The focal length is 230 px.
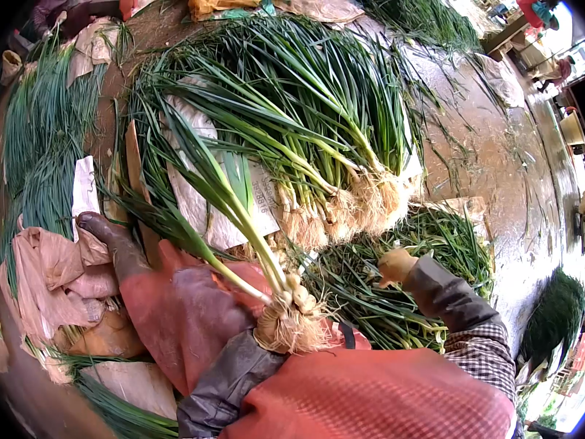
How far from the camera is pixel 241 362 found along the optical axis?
284 mm

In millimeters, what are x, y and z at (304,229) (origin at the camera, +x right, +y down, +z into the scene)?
(33, 28, 608)

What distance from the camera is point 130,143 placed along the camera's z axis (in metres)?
0.585

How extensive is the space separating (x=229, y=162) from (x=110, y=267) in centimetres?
60.6

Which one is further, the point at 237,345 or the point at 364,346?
the point at 364,346

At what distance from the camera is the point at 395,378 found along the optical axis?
0.186 metres

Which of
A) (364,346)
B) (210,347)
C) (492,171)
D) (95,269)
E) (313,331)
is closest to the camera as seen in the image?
(313,331)

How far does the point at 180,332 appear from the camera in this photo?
1.090ft

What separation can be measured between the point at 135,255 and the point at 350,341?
1.933ft

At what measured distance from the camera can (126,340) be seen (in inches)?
22.19

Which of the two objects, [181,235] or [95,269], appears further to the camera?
[95,269]

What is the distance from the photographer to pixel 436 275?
0.350 meters

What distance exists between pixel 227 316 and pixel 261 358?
3.84 inches

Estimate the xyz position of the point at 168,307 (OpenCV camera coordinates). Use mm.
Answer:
(-224, 157, 337)

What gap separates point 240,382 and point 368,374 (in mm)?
191

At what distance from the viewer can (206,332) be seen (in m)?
0.335

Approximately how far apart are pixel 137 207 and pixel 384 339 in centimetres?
95.2

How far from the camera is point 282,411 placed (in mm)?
190

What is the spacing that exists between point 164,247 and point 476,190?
1.376 metres

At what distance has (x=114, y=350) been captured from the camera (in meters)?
0.512

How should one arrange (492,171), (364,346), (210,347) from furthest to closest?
(492,171)
(364,346)
(210,347)

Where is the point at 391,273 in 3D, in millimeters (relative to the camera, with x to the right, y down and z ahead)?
(222, 122, 460)

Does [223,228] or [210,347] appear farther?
[223,228]
